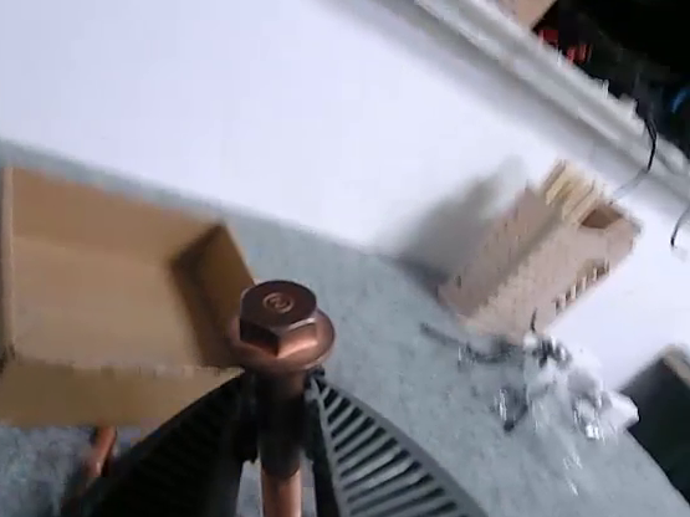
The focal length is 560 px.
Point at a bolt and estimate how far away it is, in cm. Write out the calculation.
Location: (279, 320)
Endpoints: (239, 318), (317, 318)
Apparent size = 317 − 239 = 78 px
True size ≈ 1.6 cm
Depth = focal length × true size / apparent size = 560 × 1.6 / 78 = 11.5 cm
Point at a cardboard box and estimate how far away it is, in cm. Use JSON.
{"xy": [110, 297], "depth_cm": 35.5}
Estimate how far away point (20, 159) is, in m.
0.427
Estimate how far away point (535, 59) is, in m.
0.508
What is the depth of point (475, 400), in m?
0.504
